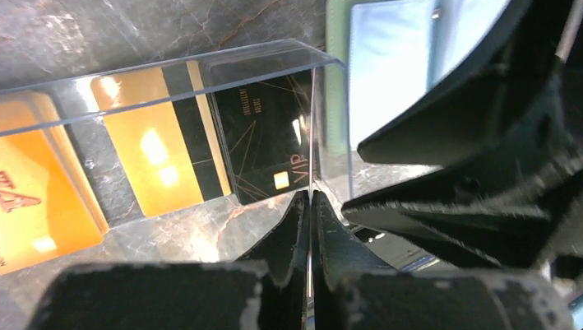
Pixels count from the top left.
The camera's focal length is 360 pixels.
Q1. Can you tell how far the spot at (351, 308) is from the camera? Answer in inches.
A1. Around 1.3 in.

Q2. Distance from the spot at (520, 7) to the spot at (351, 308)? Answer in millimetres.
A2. My estimate is 117 mm.

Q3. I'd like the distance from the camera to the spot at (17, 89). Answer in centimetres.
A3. Looks like 17.6 cm.

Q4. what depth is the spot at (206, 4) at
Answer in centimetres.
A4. About 18.4 cm from the camera.

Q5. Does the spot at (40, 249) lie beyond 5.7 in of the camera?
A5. Yes

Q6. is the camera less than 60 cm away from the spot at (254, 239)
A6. Yes

